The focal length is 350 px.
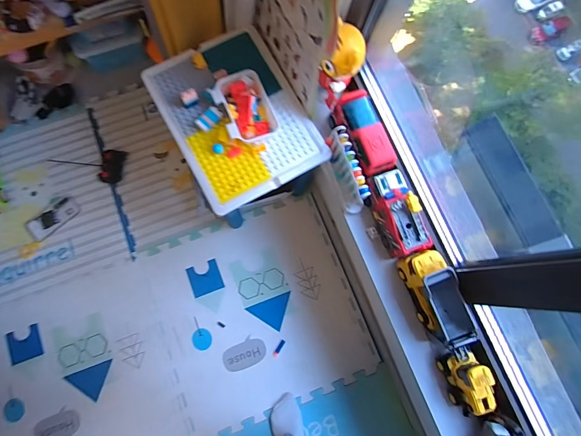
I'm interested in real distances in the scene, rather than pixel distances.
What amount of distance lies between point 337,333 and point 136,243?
686 millimetres

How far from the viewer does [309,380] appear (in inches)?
40.69

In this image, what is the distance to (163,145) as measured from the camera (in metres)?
1.12

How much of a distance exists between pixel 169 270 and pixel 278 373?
1.481ft

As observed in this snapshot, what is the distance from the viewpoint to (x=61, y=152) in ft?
3.58

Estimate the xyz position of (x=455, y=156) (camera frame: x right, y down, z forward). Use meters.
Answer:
(0.465, -0.176, 1.029)

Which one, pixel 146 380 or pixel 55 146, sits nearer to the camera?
pixel 146 380

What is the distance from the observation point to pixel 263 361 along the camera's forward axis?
3.402 feet

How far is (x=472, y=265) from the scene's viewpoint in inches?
29.83

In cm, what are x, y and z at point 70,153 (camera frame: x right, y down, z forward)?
(-72.8, -21.4, 109.4)

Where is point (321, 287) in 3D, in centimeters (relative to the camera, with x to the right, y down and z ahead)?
(9.4, 21.6, 109.0)

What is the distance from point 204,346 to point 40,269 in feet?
1.87

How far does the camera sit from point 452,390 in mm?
759

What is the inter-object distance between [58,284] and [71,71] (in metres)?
0.72

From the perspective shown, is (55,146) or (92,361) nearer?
(92,361)

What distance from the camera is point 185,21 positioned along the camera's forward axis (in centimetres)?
82.0

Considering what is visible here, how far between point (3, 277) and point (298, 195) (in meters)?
0.95

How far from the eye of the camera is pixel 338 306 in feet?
3.57

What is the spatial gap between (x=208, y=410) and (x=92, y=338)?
402 millimetres

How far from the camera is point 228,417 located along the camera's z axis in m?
0.99
